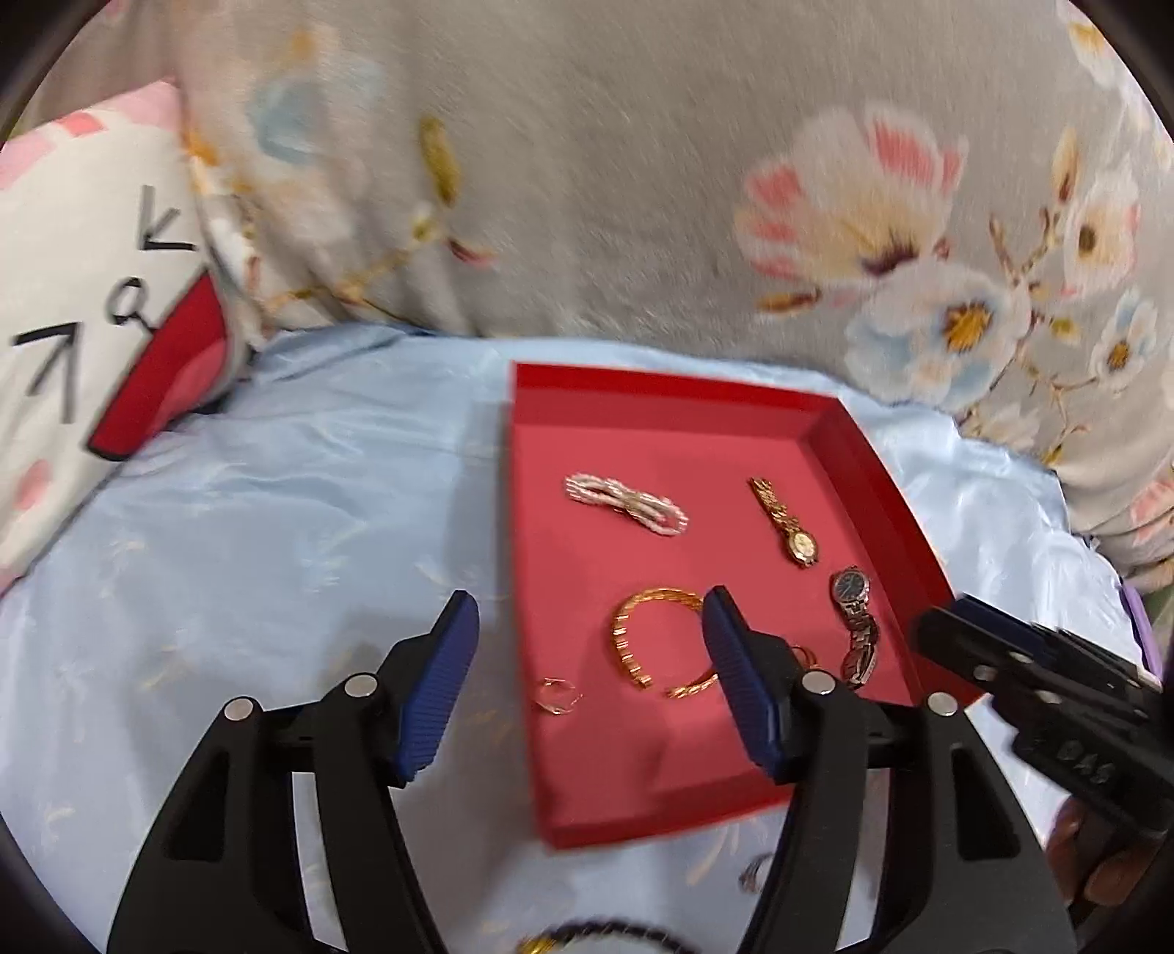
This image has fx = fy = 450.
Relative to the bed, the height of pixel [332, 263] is 2.8 in.
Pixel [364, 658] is 0.0 in above the bed.
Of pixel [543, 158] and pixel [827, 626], pixel [543, 158] is higher.
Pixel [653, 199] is 6.0 in above the bed.
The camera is 7.6 in above the bed.
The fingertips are 3.2 in off the bed.
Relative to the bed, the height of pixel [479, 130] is 7.3 in.
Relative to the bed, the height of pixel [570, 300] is 2.1 in.
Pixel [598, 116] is 8.1 in above the bed.
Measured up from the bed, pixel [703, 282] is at 3.7 in.
